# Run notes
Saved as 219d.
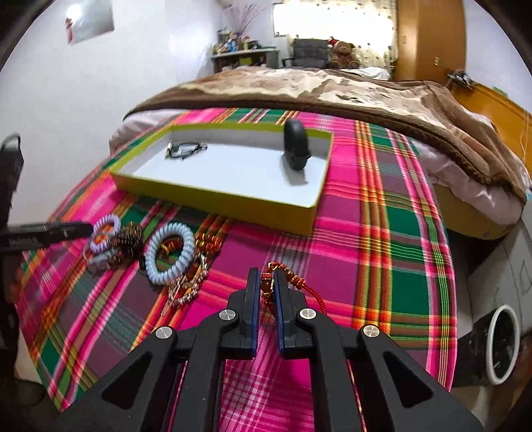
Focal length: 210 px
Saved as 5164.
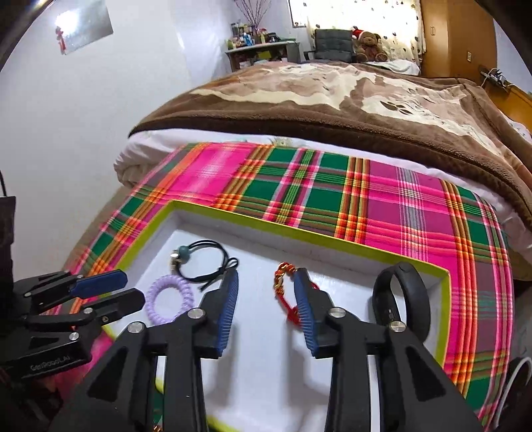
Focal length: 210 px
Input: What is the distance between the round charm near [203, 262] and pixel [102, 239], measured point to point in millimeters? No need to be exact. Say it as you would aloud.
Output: One hundred ninety-two millimetres
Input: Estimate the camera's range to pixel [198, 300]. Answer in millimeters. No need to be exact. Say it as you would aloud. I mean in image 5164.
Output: One hundred sixty-three millimetres
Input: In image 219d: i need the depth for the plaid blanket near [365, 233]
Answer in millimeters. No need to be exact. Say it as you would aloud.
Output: One hundred sixty-seven millimetres
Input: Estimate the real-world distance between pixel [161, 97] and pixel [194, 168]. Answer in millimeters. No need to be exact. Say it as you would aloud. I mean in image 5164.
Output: One thousand four hundred eighty-nine millimetres
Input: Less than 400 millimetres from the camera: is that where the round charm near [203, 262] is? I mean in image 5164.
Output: Yep
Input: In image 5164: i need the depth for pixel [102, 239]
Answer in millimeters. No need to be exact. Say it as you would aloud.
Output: Two hundred thirty-eight millimetres
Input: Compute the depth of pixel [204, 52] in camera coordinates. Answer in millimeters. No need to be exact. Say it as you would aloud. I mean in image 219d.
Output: One thousand six hundred eighty-five millimetres
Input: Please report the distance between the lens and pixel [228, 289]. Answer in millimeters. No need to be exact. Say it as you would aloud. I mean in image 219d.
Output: One hundred forty-three millimetres
